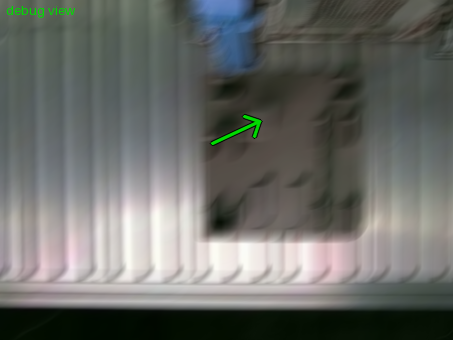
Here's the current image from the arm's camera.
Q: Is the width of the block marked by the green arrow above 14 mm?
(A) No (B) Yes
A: B
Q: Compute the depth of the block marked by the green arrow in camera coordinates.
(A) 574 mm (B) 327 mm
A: B
